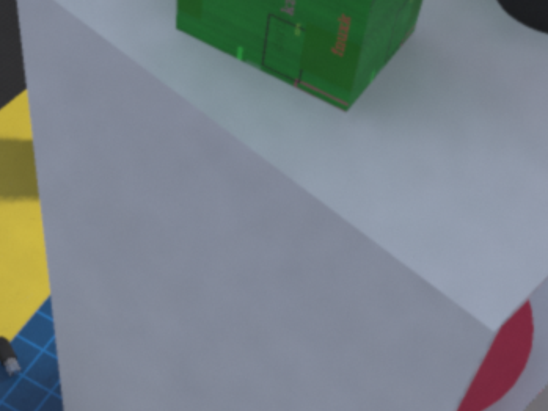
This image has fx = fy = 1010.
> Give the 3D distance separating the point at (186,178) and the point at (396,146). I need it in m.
0.101
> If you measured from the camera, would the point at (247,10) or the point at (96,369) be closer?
point at (247,10)
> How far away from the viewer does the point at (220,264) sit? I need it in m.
0.492
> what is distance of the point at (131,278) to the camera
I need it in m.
0.577
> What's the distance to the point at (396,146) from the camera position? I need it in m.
0.429
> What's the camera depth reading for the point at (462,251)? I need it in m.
0.397
